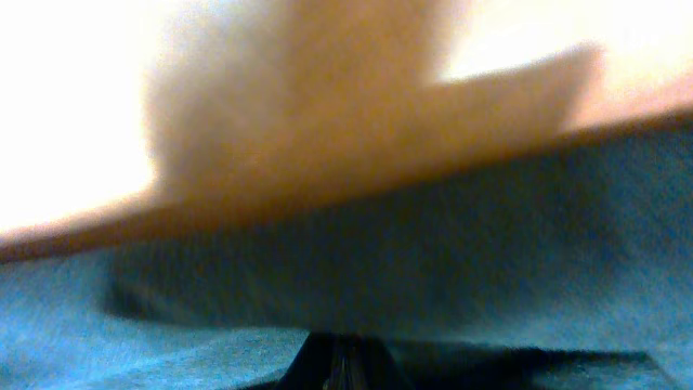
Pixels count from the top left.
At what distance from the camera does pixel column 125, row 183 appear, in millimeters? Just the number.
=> 74
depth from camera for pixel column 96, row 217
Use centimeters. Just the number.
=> 8.0
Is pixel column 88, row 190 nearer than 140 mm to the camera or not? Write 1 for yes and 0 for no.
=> 1
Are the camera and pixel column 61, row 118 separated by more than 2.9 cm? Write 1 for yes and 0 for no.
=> 1
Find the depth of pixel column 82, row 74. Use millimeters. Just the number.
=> 59
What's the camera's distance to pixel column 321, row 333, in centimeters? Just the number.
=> 7.3
